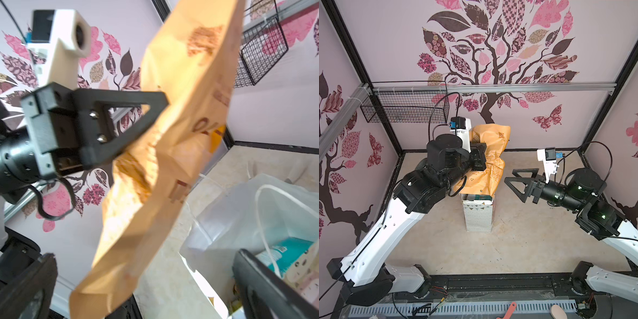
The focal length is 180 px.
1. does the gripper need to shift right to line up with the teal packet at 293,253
Yep.
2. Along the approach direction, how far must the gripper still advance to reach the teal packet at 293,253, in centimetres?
15.4
